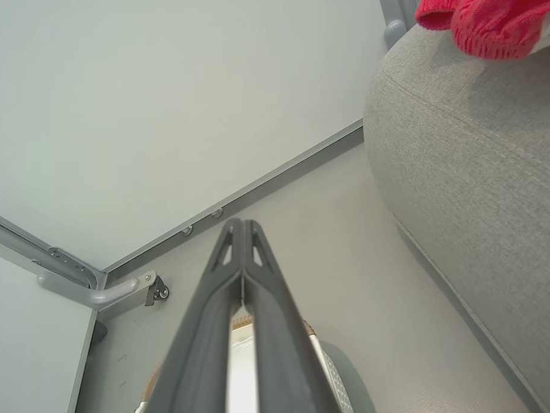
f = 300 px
### Say the depth of the seat at (x=494, y=169). Round it.
22 centimetres

### Say the depth of the point at (x=187, y=145). Round it.
64 centimetres

### Say the depth of the point at (x=408, y=15). Round it.
57 centimetres

### Say the depth of the point at (x=170, y=63). Round it.
52 centimetres

### Say the depth of the point at (x=373, y=331). Round it.
49 centimetres

